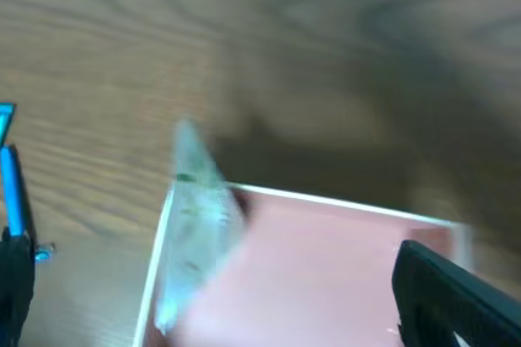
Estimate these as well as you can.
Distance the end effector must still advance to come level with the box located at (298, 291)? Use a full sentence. Counting only the direction the gripper points, the box located at (298, 291) is ahead of the jaw tips by 0.169 meters.
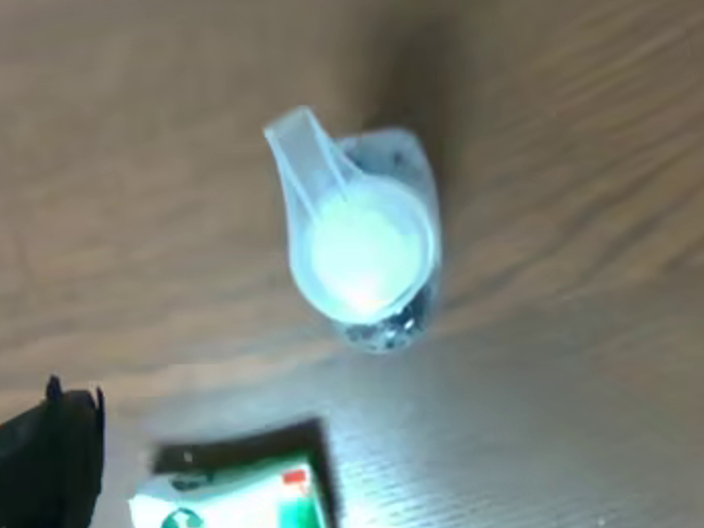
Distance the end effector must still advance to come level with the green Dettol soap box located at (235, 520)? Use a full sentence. Counting only the direction the gripper points, the green Dettol soap box located at (235, 520) is ahead of the jaw tips by 0.141 meters.
